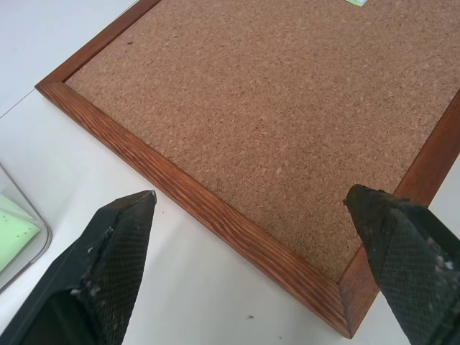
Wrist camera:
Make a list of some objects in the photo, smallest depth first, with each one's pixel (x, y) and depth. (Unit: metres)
- clear plastic tray: [24, 236], 0.187 m
- green sticky note: [17, 228], 0.189 m
- wooden framed cork board: [256, 118], 0.196 m

